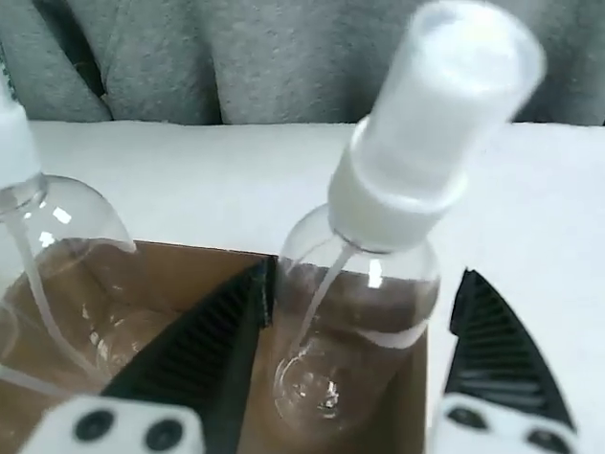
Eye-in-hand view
front-most of the point at 248,32, the point at 190,169	point at 248,32
front-most of the point at 334,13, the point at 273,176	point at 334,13
the point at 86,166 → the point at 190,169 length (cm)	8.1
